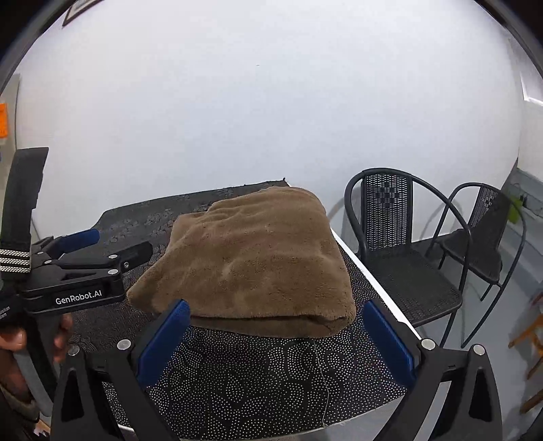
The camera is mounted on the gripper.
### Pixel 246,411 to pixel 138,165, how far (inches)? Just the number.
31.3

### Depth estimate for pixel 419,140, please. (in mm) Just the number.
682

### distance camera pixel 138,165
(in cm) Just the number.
61.9

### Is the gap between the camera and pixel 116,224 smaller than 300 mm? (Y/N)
N

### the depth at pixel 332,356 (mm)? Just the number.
168

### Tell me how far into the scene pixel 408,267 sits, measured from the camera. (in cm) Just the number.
68.1

